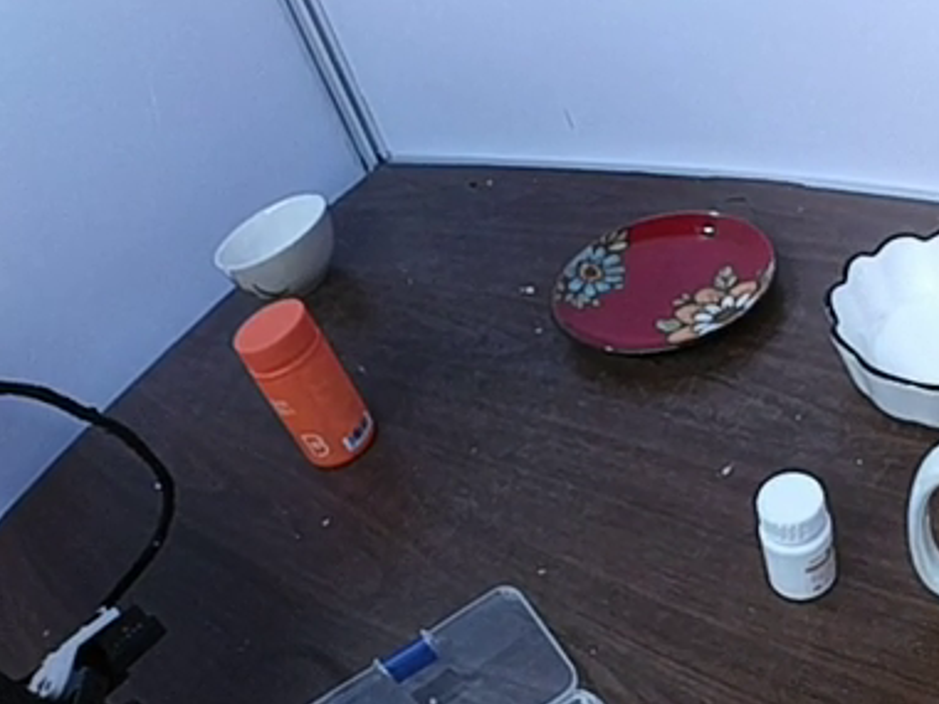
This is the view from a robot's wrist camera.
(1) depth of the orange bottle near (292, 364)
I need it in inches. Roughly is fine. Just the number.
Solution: 19
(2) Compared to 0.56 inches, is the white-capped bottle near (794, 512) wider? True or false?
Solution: True.
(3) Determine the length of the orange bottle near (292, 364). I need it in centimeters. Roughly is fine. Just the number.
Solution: 12
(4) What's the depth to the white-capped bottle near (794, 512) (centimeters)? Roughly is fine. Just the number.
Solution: 35
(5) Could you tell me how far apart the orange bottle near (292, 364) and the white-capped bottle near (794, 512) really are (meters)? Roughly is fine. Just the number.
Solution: 0.31
